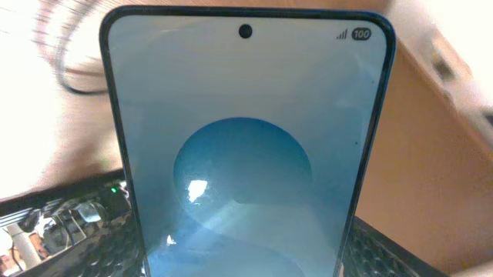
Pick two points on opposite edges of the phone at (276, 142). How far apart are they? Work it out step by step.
Real size ~ 7.4 cm
Edges: (118, 140), (370, 144)
Size in pixels = sqrt((370 - 118)**2 + (144 - 140)**2) = 252 px
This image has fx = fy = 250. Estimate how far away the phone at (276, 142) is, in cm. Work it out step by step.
Distance = focal length * real size / size in pixels = 250 * 7.4 / 252 = 7.3 cm
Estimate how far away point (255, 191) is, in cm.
8.0
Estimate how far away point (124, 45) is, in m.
0.06
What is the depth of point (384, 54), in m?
0.06
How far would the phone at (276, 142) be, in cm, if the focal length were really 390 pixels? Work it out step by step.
Distance = focal length * real size / size in pixels = 390 * 7.4 / 252 = 11.5 cm
